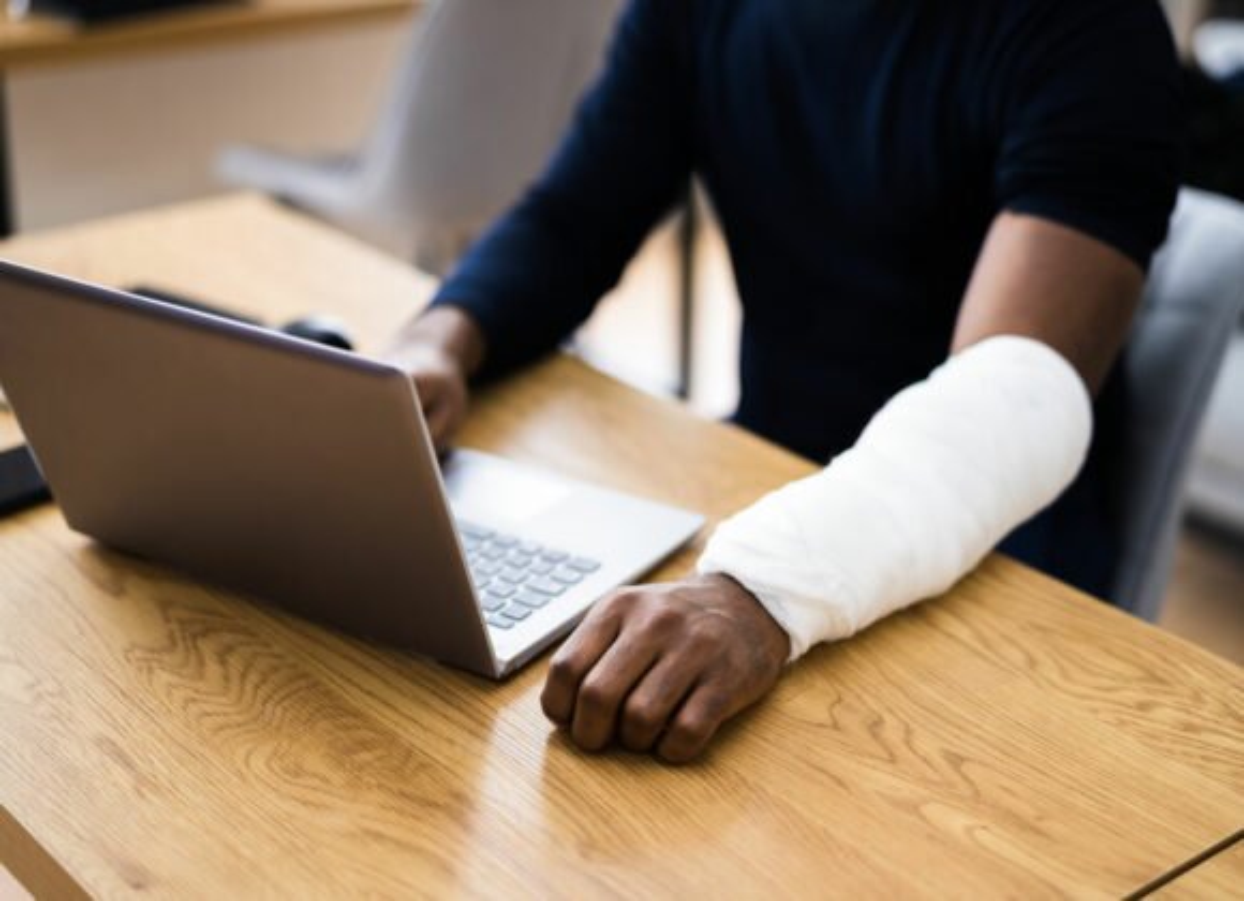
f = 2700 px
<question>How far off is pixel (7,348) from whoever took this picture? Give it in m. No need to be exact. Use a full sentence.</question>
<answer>Along the camera's viewing axis, pixel (7,348) is 1.6 metres out.</answer>
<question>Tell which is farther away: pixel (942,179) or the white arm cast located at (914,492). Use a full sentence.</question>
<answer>Given pixel (942,179) and the white arm cast located at (914,492), the farther one from the lens is pixel (942,179).</answer>
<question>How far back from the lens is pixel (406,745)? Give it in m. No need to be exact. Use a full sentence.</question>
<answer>Pixel (406,745) sits 1.5 metres from the camera.</answer>
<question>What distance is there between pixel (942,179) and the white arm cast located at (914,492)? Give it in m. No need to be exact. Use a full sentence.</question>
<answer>The distance from pixel (942,179) to the white arm cast located at (914,492) is 0.4 metres.</answer>
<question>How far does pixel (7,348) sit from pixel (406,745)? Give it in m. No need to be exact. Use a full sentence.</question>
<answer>The 3D distance between pixel (406,745) and pixel (7,348) comes to 0.3 metres.</answer>
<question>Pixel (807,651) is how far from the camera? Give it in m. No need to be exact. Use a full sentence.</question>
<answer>Pixel (807,651) lies at roughly 1.6 metres from the camera.</answer>
